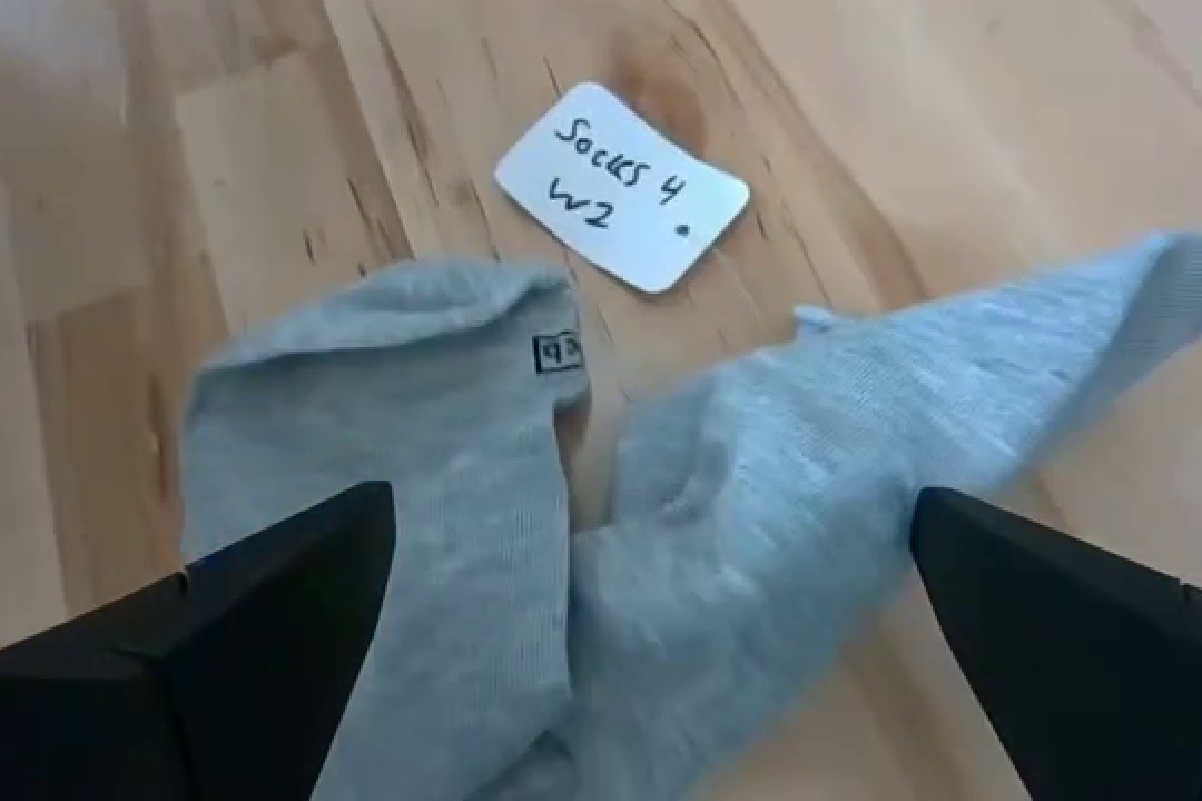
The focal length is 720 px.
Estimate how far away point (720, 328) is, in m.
0.154
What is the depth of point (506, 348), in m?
0.148
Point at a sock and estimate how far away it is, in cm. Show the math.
Pixel: (744, 564)
Edge pixels: (718, 368), (903, 573)
Apparent span = sqrt((903 - 718)^2 + (573 - 368)^2) = 276 px
Physical span: about 4.5 cm
Depth = focal length * physical span / apparent span = 720 * 4.5 / 276 = 11.7 cm
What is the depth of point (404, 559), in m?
0.135
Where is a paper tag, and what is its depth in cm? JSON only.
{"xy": [635, 203], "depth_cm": 16.4}
